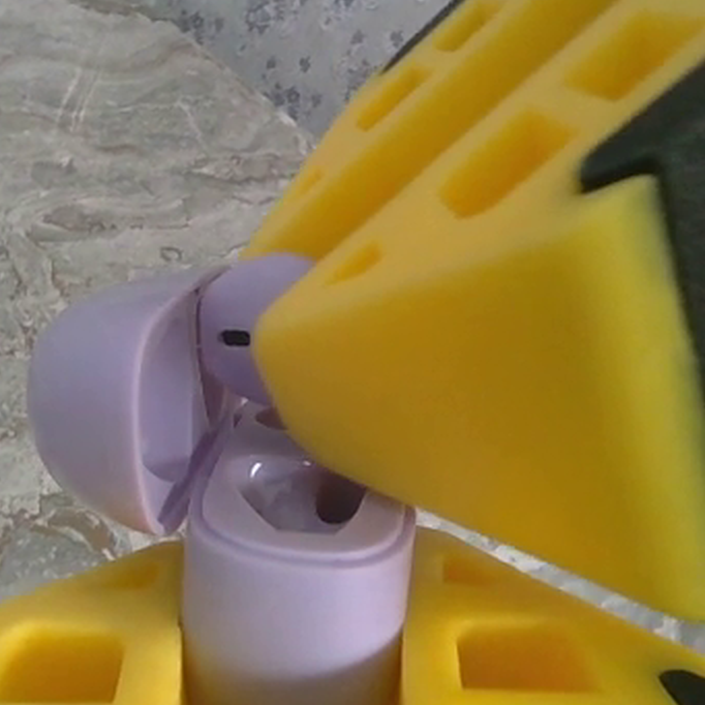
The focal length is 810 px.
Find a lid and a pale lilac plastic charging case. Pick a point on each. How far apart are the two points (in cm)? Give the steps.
Lid: pixel (127, 414), depth ≈ 6.7 cm
Pale lilac plastic charging case: pixel (296, 586), depth ≈ 6.1 cm
Difference in the image plane ≈ 1.8 cm
Depth difference = 6.7 - 6.1 = 0.6 cm
Distance = √(difference in the image plane² + depth difference²) = √(1.8² + 0.6²) = 1.9 cm
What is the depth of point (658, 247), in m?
0.041
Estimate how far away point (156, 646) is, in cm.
6.5
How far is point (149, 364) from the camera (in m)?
0.070
